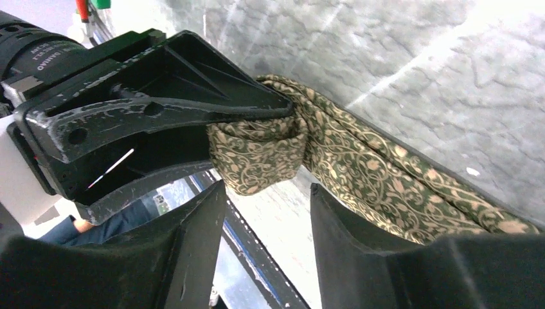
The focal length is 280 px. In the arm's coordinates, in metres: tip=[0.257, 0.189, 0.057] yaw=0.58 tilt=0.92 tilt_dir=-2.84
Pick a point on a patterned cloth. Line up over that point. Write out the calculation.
Patterned cloth: pixel (415, 202)
Spot straight below the gripper: (319, 159)
Gap right in the image ~ 0.058 m
Gap up in the image ~ 0.011 m (measured parallel to the ground, though from here the point appears below the landing spot)
Image right, in the arm's axes = (cos(yaw), sin(yaw)) = (cos(0.58), sin(0.58)) = (0.836, 0.548)
Image up, in the arm's axes = (-sin(yaw), cos(yaw)) = (-0.548, 0.836)
Move = gap right * image right + gap up * image up = 0.058 * (0.836, 0.548) + 0.011 * (-0.548, 0.836) = (0.042, 0.041) m
Target = tip + move = (0.257, 0.189) + (0.042, 0.041) = (0.299, 0.230) m
Distance to move = sqrt(0.042**2 + 0.041**2) = 0.059 m
Lined up already (within 0.02 m)? 0.059 >= 0.02, so no
